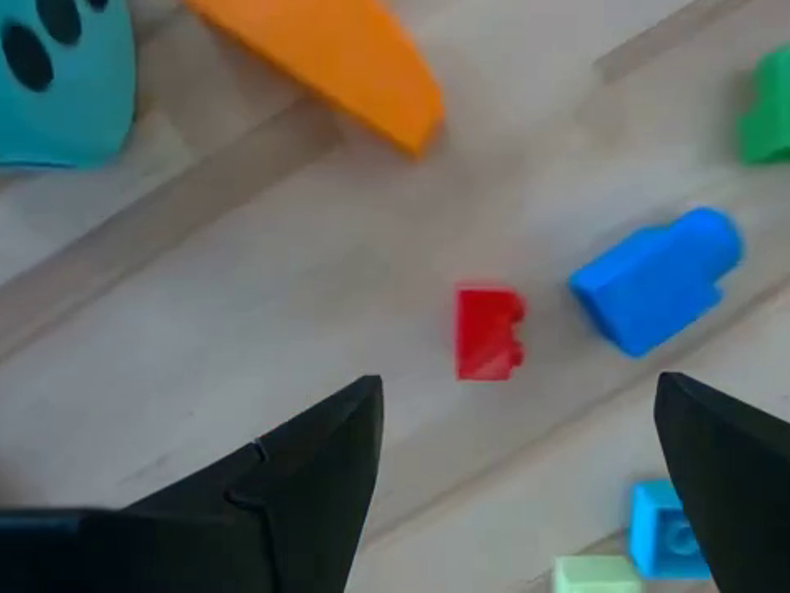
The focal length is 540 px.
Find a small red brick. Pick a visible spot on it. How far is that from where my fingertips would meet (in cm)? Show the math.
Where the fingertips would meet: at (526, 394), depth ~ 11.0 cm
Small red brick: at (486, 335), depth ~ 18.7 cm
Forward = object depth - fingertip depth = 18.7 - 11.0 = 7.7 cm
Right of the fingertips ~ -0.7 cm
Down from the fingertips ~ -0.7 cm
Straight-line distance = sqrt(forward**2 + right**2 + down**2) = sqrt(7.7**2 + (-0.7)**2 + (-0.7)**2) = 7.8 cm
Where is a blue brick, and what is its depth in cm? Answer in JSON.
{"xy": [655, 282], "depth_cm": 18.6}
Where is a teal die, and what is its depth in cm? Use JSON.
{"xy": [28, 74], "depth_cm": 14.3}
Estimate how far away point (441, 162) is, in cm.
20.6
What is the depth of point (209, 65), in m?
0.196
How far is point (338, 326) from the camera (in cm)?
21.3
